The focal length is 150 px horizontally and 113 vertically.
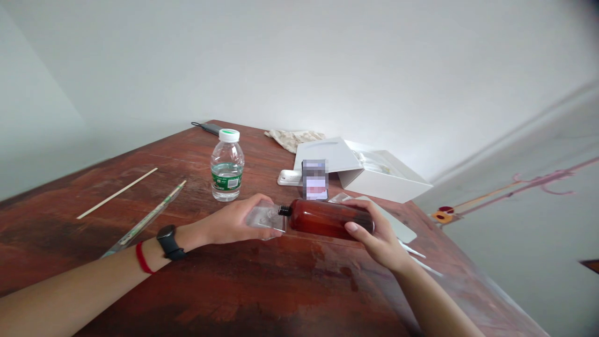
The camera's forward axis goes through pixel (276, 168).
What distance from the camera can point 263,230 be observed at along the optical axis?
234 mm

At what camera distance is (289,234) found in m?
0.313

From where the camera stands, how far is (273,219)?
27.5 cm

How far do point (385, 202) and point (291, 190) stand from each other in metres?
0.329

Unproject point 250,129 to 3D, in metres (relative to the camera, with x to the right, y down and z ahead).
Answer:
(-0.156, -0.303, 0.862)

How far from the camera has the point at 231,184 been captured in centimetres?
30.8

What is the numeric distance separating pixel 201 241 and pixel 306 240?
0.206 m

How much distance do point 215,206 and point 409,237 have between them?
18.50 inches

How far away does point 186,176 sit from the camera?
0.403m

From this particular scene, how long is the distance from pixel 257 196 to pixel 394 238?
23.2cm

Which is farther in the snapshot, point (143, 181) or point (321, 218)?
point (143, 181)

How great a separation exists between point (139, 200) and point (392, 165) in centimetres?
81.3

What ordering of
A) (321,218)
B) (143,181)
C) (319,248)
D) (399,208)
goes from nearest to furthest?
(321,218) → (319,248) → (143,181) → (399,208)

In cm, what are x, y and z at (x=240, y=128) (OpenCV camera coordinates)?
(-21.4, -30.9, 85.3)

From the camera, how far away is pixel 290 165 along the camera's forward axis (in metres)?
0.568

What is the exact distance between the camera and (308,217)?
22.6 cm

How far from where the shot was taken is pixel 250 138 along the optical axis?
2.412ft

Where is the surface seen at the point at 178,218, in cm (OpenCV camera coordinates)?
(-19.9, 13.5, 29.5)

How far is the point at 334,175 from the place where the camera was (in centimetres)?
57.5

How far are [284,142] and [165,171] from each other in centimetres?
50.9

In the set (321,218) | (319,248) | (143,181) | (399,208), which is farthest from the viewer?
(399,208)
